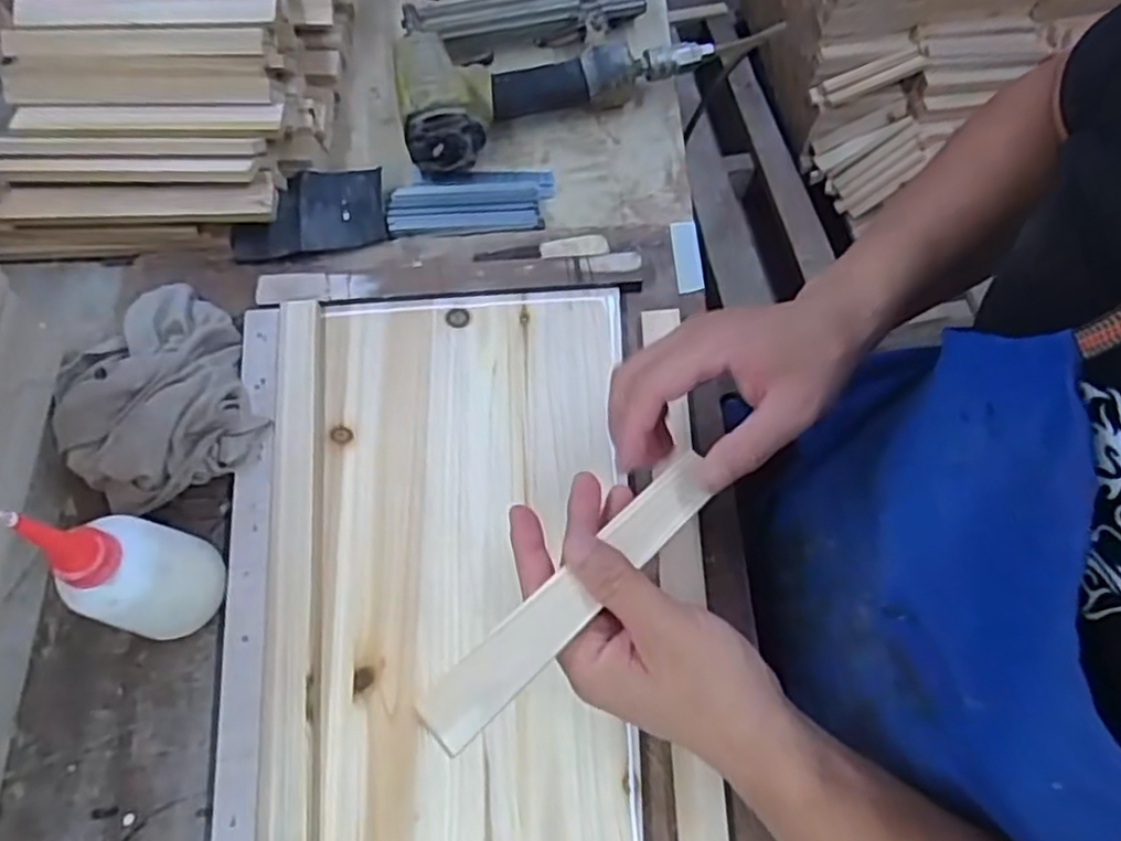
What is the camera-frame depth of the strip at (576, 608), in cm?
35.6
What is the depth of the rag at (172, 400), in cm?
49.6
